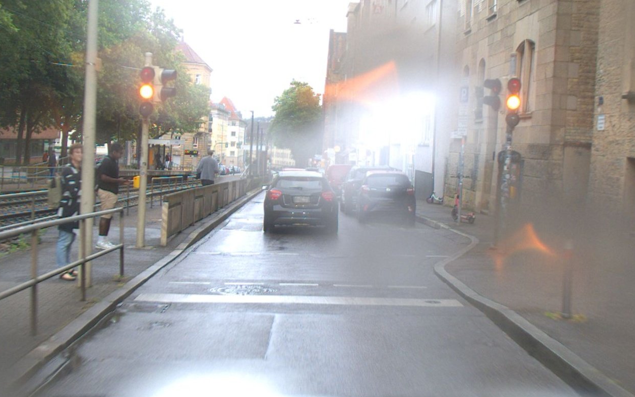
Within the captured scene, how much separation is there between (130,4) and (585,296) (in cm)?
6025

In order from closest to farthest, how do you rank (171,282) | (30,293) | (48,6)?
(30,293)
(171,282)
(48,6)

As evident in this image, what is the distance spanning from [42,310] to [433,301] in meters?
3.96

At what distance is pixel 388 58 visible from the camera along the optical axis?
185 feet

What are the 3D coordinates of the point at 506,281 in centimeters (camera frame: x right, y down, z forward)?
(225, 94, 983)

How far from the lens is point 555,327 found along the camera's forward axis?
7.21m

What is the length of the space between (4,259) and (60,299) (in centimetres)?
338

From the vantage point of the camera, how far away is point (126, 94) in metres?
56.9

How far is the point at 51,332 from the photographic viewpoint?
6.38 m

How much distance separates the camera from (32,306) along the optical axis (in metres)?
7.47

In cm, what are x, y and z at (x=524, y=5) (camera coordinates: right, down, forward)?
(602, -533, 2359)

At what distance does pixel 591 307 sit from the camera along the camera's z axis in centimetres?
777

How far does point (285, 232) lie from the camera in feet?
60.9

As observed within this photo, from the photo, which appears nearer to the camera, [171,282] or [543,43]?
[171,282]

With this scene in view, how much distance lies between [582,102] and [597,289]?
12.8m

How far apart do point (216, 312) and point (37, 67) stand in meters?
49.3

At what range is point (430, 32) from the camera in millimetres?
39704

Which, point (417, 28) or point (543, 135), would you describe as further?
point (417, 28)

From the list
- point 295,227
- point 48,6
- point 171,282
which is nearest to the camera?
point 171,282

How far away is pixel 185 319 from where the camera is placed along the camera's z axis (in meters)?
7.48

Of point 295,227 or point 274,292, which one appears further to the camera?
point 295,227

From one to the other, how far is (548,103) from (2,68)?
39.2m

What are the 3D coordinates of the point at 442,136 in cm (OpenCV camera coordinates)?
(558, -266, 3665)
